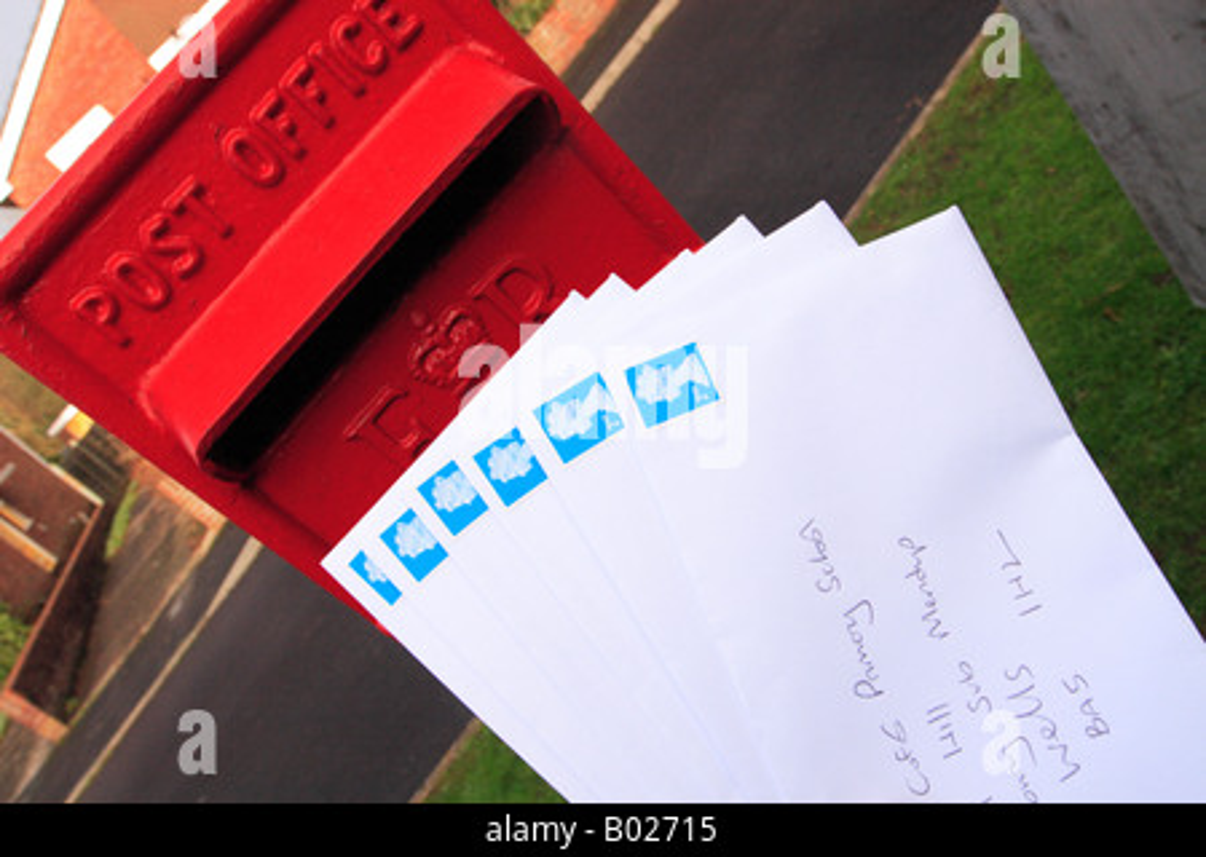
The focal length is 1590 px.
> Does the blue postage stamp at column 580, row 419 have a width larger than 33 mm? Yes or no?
no
